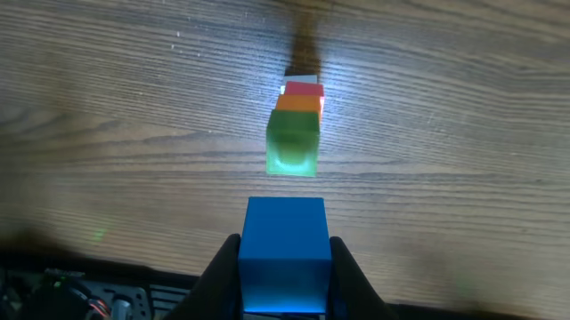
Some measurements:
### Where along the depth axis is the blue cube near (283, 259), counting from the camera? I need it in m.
About 0.077 m

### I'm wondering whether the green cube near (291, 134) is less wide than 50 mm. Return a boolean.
True

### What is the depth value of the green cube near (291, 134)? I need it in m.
About 0.142 m

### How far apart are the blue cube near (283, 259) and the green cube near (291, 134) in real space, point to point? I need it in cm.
About 7.6 cm

